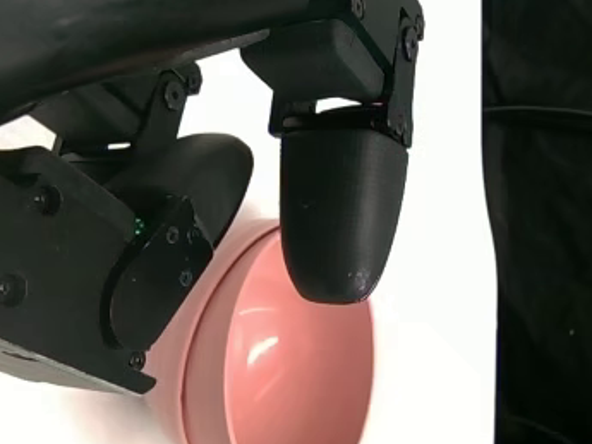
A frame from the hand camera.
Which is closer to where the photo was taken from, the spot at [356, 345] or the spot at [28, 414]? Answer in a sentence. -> Comparing the spot at [356, 345] with the spot at [28, 414], the nearer to the camera is the spot at [28, 414].
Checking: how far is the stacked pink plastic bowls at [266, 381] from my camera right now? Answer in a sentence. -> Measured from the camera, the stacked pink plastic bowls at [266, 381] is 13.3 in away.
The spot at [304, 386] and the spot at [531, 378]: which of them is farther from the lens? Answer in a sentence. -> Looking at the spot at [304, 386] and the spot at [531, 378], the one further back is the spot at [531, 378].
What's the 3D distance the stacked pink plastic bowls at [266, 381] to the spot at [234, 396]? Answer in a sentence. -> The straight-line distance between the stacked pink plastic bowls at [266, 381] and the spot at [234, 396] is 0.7 in.
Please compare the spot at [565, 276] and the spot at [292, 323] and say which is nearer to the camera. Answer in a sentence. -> Between the spot at [565, 276] and the spot at [292, 323], the lens is nearest to the spot at [292, 323].
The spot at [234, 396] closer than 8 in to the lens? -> Nope
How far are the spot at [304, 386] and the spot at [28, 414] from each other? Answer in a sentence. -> The Euclidean distance from the spot at [304, 386] to the spot at [28, 414] measures 4.9 in.
